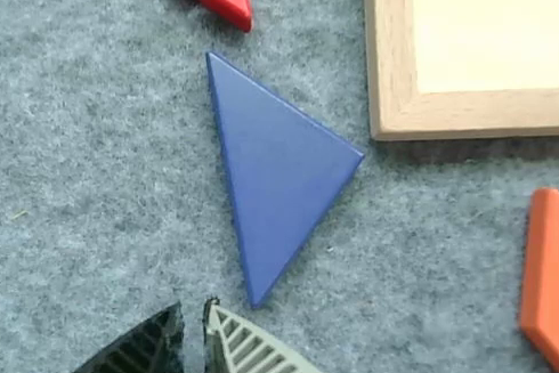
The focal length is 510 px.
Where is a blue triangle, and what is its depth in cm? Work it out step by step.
Location: (291, 167)
Endpoints: (227, 180), (362, 156)
Size in the image = √((362 − 227)² + (180 − 156)²) = 137 px
True size ≈ 3.3 cm
Distance from the camera = focal length × true size / size in the image = 510 × 3.3 / 137 = 12.3 cm
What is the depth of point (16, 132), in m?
0.139
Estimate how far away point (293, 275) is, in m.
0.133
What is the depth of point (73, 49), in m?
0.139
